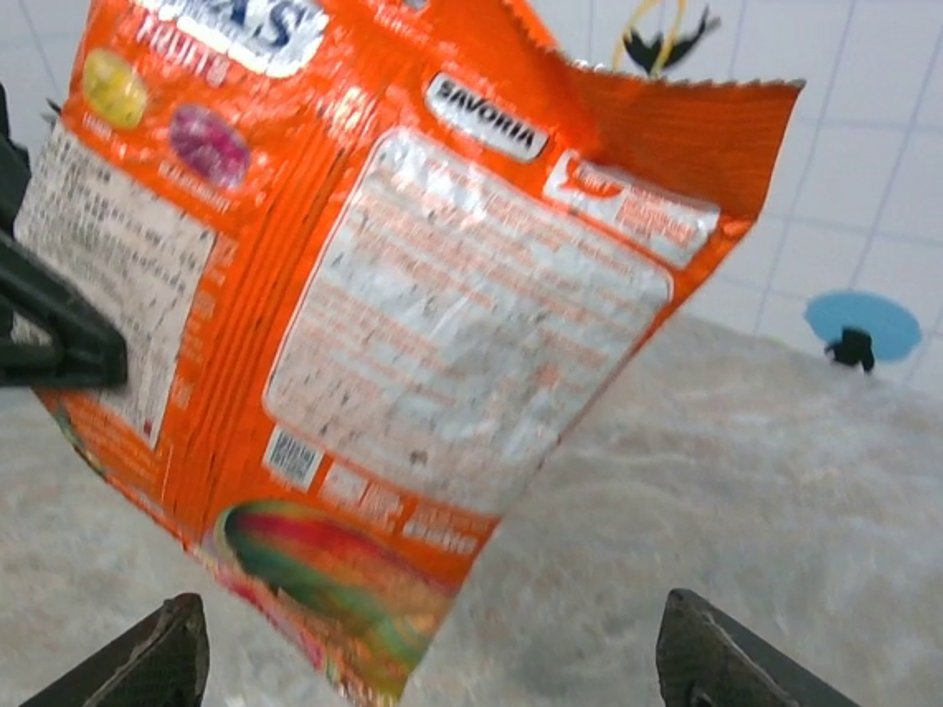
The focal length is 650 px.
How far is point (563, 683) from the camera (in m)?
0.341
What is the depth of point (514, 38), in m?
0.103
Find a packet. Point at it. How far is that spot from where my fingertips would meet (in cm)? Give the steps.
Where the fingertips would meet: pixel (434, 627), depth: about 9.5 cm
Packet: pixel (398, 324), depth: about 11.7 cm
Ahead = object depth - fingertip depth = 11.7 - 9.5 = 2.2 cm
Right of the fingertips: about -0.6 cm
Down from the fingertips: about -4.7 cm
Straight-line distance = sqrt(ahead^2 + right^2 + down^2) = sqrt(2.2^2 + (-0.6)^2 + (-4.7)^2) = 5.2 cm
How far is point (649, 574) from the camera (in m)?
0.395
